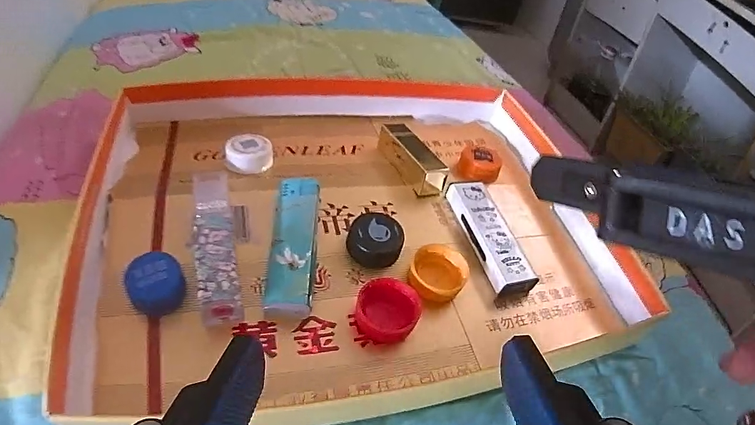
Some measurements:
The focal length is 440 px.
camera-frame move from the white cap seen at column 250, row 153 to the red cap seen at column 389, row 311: 8.3 cm to the right, 8.3 cm down and 4.5 cm back
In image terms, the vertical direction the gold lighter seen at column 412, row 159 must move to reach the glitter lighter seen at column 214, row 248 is down.
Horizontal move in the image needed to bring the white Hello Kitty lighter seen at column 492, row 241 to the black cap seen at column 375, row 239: left.
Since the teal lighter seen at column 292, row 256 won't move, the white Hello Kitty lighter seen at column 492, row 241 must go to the left in the image to meet it.
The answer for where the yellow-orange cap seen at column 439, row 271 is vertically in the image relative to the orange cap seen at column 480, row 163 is down.
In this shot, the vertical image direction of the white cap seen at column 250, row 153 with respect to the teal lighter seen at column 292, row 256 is up.
